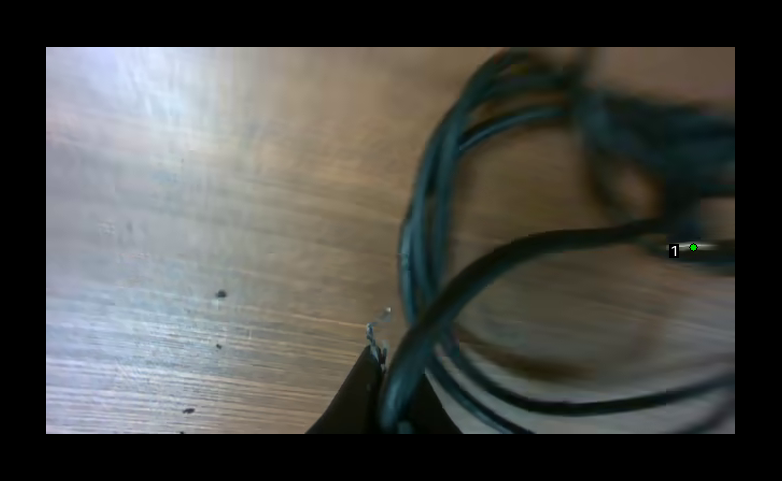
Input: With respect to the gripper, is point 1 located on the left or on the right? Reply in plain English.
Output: Looks like right.
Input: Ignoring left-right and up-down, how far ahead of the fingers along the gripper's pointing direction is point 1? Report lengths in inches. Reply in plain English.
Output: I'd say 2.5 in.
